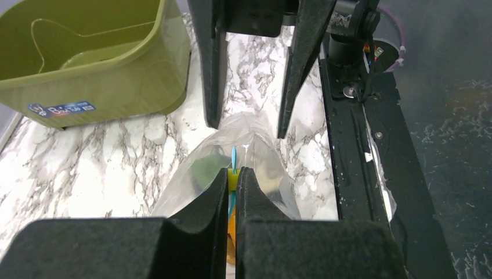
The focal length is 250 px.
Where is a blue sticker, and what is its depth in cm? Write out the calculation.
Pixel: (80, 107)
Edge pixels: (32, 111), (95, 108)
Span in the image = √((95 - 32)² + (111 - 108)²) = 63 px
Real span ≈ 12.0 cm
Distance = focal length × real span / span in the image = 250 × 12.0 / 63 = 47.6 cm
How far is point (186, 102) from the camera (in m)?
0.526
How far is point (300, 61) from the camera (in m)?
0.133
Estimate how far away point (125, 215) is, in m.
0.444
